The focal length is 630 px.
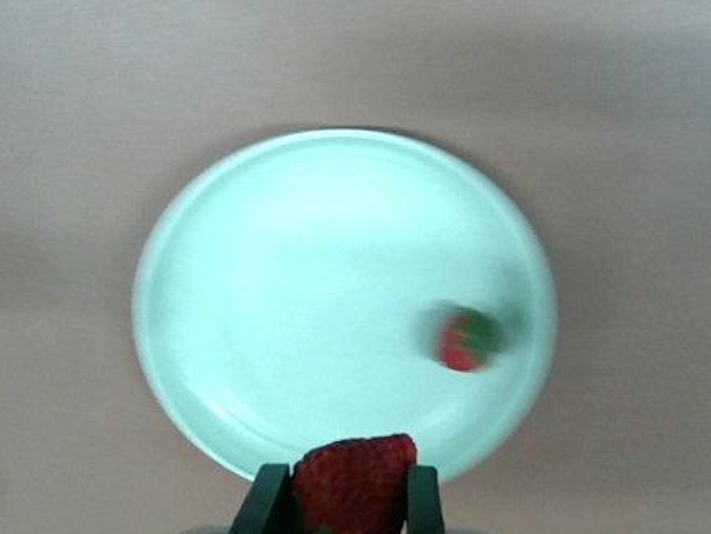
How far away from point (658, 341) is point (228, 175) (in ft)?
0.79

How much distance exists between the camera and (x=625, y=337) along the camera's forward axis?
0.33m

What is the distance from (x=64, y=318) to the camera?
13.09 inches

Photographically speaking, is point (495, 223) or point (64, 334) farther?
point (64, 334)

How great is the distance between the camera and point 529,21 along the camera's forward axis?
0.28 metres

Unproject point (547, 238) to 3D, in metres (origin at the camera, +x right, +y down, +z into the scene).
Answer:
(0.097, -0.014, 0.314)

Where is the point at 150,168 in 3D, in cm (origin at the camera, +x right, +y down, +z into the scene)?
(-9.7, -4.7, 30.5)

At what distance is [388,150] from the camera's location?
28.3 cm

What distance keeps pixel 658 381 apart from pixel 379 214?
18.4 cm

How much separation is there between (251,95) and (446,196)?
0.10 m

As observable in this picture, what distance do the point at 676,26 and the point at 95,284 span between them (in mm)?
304

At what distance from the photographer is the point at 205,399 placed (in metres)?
0.33

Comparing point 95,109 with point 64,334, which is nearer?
point 95,109

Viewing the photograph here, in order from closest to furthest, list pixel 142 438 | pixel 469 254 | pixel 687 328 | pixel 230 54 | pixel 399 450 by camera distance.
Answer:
pixel 399 450 → pixel 230 54 → pixel 469 254 → pixel 687 328 → pixel 142 438

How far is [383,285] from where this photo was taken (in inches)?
12.47

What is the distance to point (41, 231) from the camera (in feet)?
1.04

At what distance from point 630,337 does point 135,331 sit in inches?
10.36

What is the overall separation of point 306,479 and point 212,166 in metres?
0.19

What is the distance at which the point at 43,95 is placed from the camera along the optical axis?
0.29 meters

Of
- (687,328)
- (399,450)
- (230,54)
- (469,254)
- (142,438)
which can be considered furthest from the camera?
(142,438)

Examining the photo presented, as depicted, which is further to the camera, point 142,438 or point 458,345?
point 142,438

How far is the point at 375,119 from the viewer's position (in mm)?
295

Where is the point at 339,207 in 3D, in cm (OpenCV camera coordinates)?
(-0.7, -2.8, 30.2)
